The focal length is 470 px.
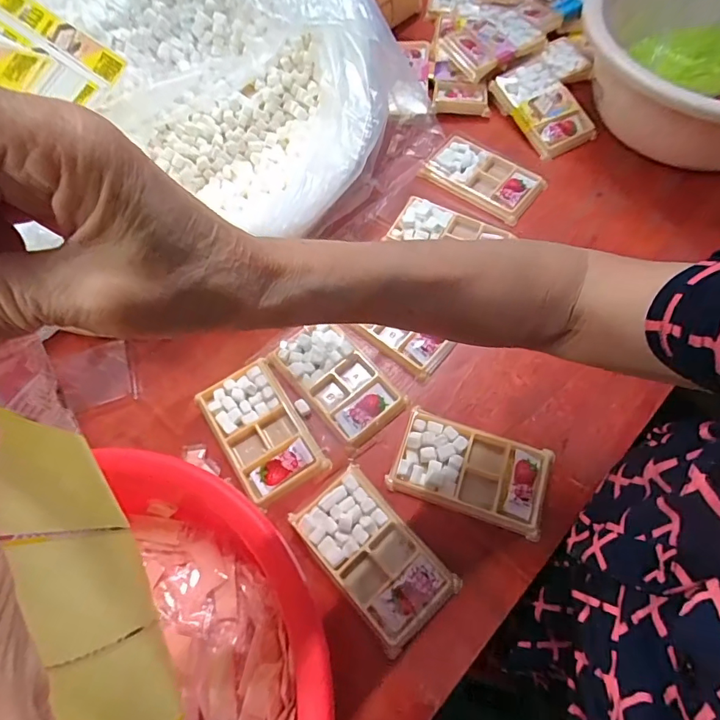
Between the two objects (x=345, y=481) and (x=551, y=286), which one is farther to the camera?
(x=345, y=481)

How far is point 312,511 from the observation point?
0.407 meters

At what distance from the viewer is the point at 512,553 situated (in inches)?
15.57

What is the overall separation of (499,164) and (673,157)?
0.193m

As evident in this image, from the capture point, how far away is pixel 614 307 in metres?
0.255

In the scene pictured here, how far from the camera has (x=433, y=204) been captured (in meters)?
0.545

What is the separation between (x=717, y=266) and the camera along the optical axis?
232 millimetres

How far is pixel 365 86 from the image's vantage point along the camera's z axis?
0.515 meters

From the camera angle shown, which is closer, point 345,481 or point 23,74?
point 345,481

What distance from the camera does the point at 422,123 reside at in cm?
62.3

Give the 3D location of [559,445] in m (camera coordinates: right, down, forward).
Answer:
(0.184, 0.079, 0.429)

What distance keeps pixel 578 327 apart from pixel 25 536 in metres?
0.278

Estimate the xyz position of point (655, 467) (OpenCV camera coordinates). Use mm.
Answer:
(173, 63, 273)

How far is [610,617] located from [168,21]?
721mm

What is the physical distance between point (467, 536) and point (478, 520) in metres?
0.016

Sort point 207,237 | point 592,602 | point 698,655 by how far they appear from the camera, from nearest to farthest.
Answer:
point 207,237 → point 698,655 → point 592,602

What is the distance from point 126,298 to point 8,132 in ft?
0.151

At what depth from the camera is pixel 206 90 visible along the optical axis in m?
0.571

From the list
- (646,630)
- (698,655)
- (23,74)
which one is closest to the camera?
(698,655)

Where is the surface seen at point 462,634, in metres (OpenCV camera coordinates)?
(0.083, 0.221, 0.376)

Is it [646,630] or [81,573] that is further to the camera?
[646,630]

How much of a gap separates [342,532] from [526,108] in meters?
0.554

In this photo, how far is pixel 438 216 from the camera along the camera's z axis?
537 mm
